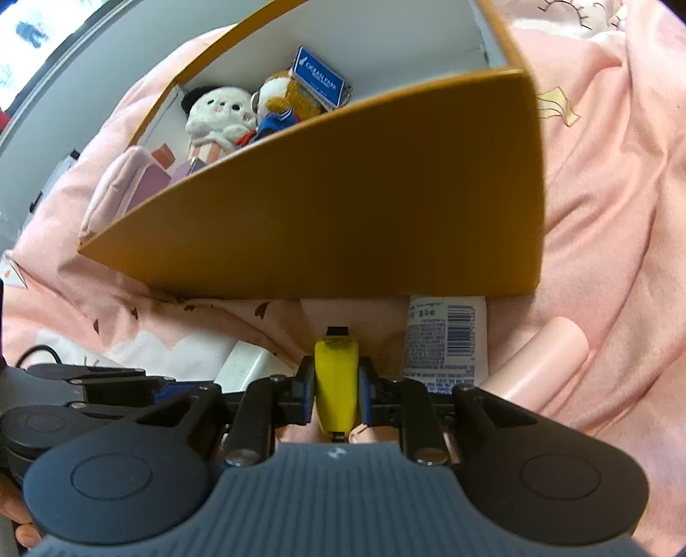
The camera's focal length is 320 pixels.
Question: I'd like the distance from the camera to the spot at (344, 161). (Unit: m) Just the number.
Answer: 0.079

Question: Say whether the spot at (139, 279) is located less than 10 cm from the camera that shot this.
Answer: no

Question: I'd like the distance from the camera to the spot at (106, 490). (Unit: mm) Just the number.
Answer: 38

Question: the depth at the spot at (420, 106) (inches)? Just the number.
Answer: 2.3

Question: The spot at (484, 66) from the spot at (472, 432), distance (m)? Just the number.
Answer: 0.258

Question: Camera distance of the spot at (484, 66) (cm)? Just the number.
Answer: 19.0

